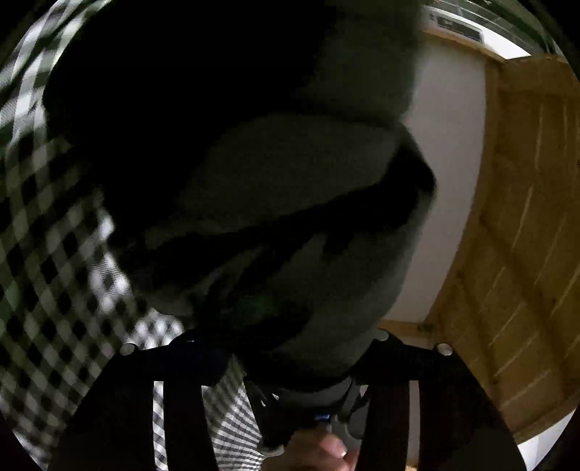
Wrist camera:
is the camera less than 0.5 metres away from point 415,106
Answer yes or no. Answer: no
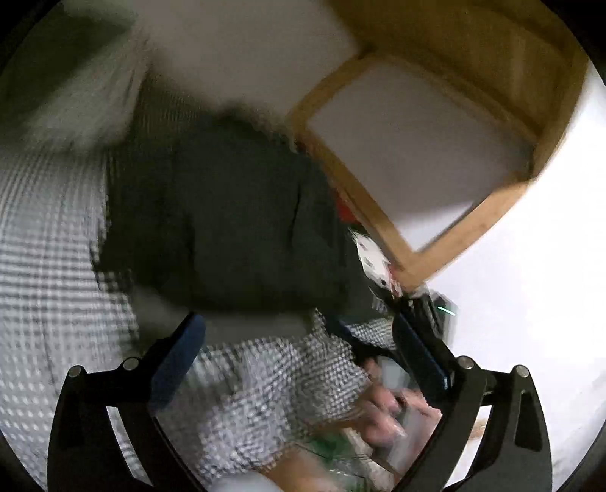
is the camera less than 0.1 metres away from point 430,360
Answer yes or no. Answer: yes
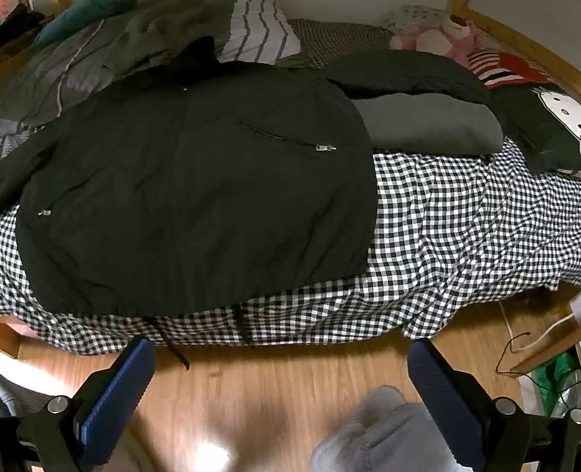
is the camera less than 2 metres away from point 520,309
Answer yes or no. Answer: yes
